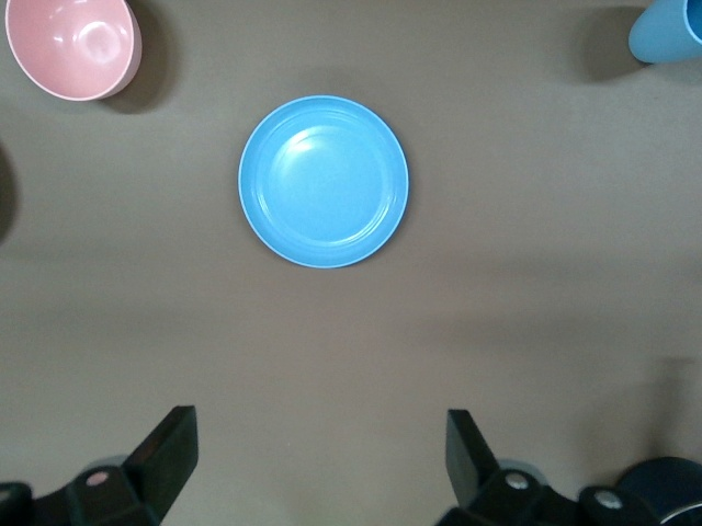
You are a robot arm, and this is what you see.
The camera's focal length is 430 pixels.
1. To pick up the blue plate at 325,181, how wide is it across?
0.199 metres
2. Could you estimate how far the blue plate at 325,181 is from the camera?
0.513 metres
